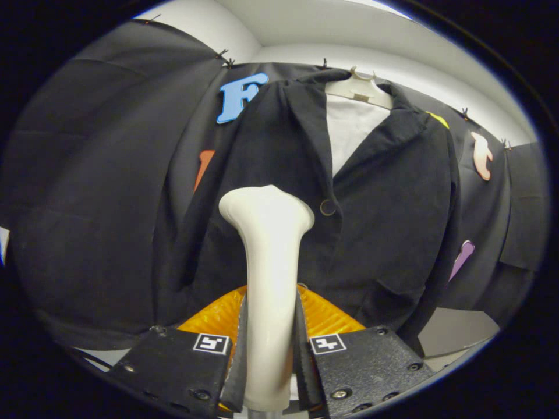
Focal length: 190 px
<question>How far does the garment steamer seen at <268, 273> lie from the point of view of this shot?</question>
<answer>4.6 in.</answer>
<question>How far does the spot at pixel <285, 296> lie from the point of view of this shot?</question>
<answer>4.3 in.</answer>
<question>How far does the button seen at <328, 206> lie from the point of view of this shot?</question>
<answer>9.1 in.</answer>
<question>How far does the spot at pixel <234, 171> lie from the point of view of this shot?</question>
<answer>11.3 in.</answer>
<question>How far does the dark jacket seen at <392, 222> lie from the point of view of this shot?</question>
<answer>8.5 in.</answer>
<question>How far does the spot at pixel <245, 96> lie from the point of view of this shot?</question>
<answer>29.3 in.</answer>
